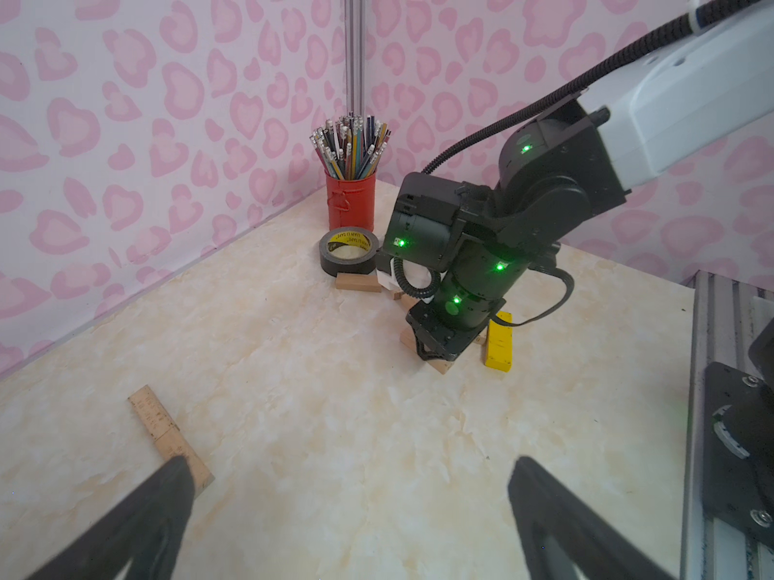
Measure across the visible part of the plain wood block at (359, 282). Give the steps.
True span ≈ 7.1 cm
Edge pixels: (336, 280), (379, 284)
Apparent span = sqrt((379 - 336)^2 + (284 - 280)^2) = 43 px
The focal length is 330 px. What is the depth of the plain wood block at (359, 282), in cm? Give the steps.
Depth = focal length * true span / apparent span = 330 * 7.1 / 43 = 54.5 cm
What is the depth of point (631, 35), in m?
0.47
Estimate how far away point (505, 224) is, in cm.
22.6
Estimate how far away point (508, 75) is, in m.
0.59
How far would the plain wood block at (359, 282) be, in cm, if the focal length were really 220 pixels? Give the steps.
Depth = focal length * true span / apparent span = 220 * 7.1 / 43 = 36.3 cm
